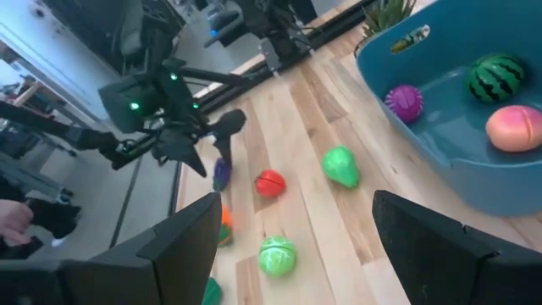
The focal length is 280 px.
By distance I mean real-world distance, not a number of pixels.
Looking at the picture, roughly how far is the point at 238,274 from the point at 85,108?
14.309 feet

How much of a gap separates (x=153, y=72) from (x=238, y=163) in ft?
0.78

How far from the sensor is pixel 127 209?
228.6 cm

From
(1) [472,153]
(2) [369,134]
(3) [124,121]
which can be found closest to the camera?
(1) [472,153]

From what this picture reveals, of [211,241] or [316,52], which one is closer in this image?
[211,241]

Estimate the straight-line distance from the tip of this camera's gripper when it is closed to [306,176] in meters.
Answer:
0.35

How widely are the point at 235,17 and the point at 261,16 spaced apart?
0.46m

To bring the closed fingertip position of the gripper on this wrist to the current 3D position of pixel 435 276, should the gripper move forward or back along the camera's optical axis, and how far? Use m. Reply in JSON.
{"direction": "back", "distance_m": 0.037}

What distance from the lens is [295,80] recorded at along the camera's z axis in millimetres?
663

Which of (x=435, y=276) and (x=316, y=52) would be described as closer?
(x=435, y=276)

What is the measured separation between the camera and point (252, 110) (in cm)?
67.3

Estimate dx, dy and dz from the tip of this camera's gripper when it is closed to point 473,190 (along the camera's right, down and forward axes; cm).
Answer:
(18.0, 1.6, 14.9)

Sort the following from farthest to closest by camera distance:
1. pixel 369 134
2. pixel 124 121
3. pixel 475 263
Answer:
pixel 369 134, pixel 124 121, pixel 475 263

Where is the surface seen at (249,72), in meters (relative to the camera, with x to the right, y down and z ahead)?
(-0.063, -0.229, 0.772)

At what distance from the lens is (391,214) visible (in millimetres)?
92

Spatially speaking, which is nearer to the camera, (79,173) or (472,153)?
(472,153)

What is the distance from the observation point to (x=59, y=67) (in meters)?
3.54

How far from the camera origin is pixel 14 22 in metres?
3.21

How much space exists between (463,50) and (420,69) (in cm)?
6.1

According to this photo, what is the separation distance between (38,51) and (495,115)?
459.6cm

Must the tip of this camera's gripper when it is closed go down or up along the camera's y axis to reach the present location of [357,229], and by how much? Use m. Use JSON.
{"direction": "down", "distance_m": 0.078}

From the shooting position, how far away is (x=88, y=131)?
765 mm

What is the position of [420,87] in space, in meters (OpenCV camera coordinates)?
(0.239, -0.107, 0.441)

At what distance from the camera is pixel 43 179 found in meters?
2.84

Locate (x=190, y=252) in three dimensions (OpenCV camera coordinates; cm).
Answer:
(-2.3, 2.7, 7.6)

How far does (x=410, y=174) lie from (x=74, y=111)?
4.50 m

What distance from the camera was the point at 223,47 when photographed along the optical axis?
1.04m
